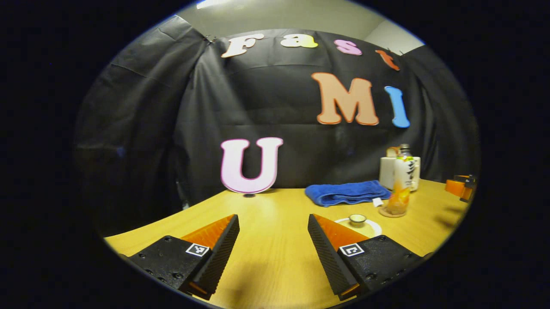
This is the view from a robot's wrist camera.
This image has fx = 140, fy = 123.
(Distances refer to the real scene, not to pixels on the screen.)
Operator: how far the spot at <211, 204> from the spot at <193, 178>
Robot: 10.9 inches.
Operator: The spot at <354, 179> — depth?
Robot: 23.1 inches.
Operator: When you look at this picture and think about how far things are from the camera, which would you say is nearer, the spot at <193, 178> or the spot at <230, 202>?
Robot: The spot at <230, 202>.
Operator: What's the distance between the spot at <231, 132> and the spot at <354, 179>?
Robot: 25.6 inches.
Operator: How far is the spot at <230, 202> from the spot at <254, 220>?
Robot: 5.9 inches.
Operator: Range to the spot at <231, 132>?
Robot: 24.4 inches.
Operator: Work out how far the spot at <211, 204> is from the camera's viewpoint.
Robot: 15.2 inches.
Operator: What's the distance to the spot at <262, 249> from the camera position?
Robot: 7.3 inches.
